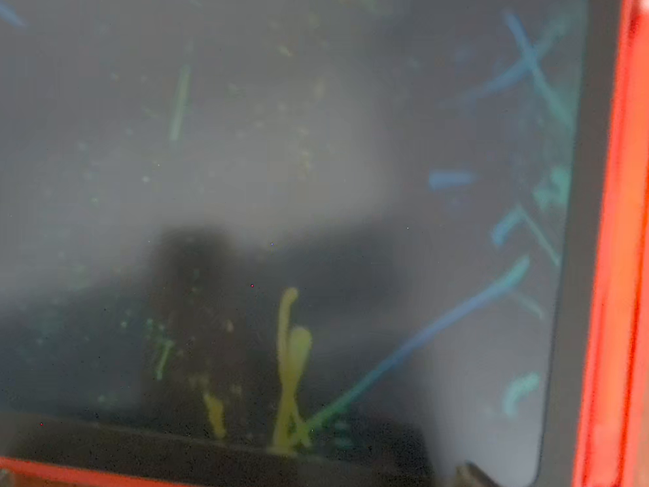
estimated depth of the skewed tablet @ (163, 133): 4 in
measured depth of the point at (163, 59): 4 in
nearer the camera, the point at (564, 415) or the point at (33, 137): the point at (33, 137)
the point at (326, 183) distance from viewpoint: 4 in
camera-to-point at (619, 186) distance: 5 in
farthest of the point at (494, 408) and the point at (21, 22): the point at (494, 408)
3D distance between the point at (619, 186) and the skewed tablet @ (163, 133): 4 in
